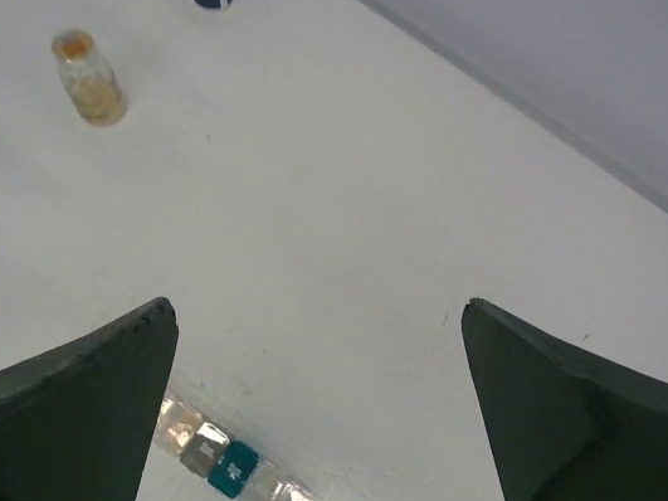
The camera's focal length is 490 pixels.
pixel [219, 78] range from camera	0.571 m.
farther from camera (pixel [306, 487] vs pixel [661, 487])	Pixel [306, 487].
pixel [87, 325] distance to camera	0.446 m.
